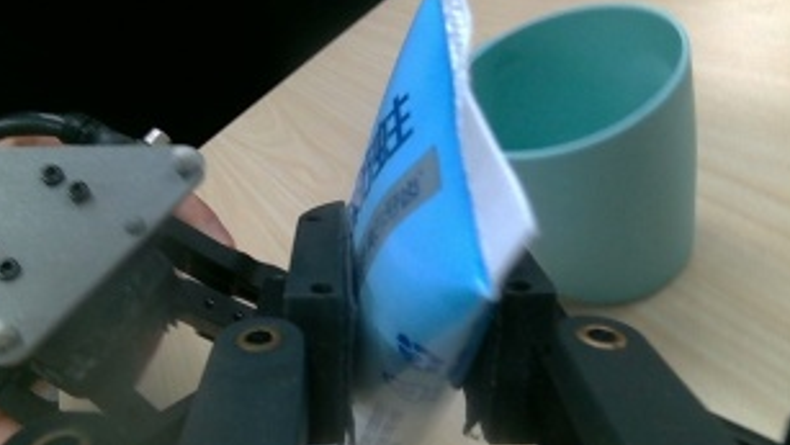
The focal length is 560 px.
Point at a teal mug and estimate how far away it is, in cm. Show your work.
Pixel: (585, 75)
Opposite edges: (561, 10), (660, 286)
Size in the image = √((660 - 561)² + (286 - 10)²) = 293 px
Physical size ≈ 12.0 cm
Depth = focal length × physical size / size in the image = 560 × 12.0 / 293 = 22.9 cm
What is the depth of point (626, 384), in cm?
6.2
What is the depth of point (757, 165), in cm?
24.9
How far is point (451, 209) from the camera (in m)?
0.071
